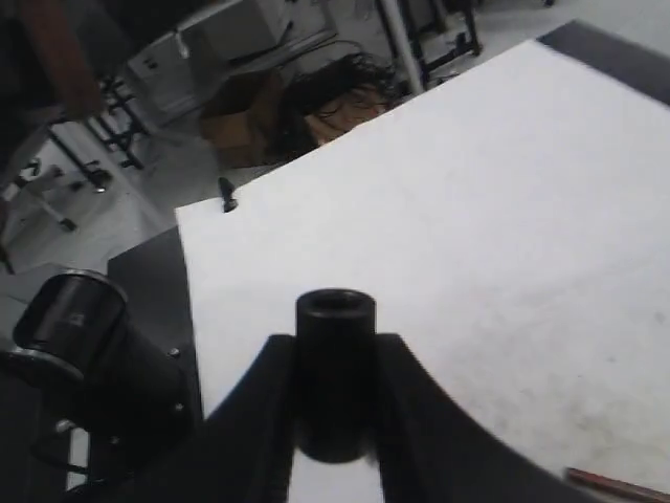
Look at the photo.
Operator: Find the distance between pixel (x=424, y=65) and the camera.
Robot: 210.4 centimeters
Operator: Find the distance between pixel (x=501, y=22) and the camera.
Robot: 225.3 centimeters
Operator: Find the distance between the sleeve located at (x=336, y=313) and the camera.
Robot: 10.5 centimeters
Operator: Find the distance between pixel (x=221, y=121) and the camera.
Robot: 207.8 centimeters
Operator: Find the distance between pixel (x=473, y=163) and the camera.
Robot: 62.2 centimeters
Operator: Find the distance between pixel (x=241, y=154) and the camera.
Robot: 215.8 centimeters
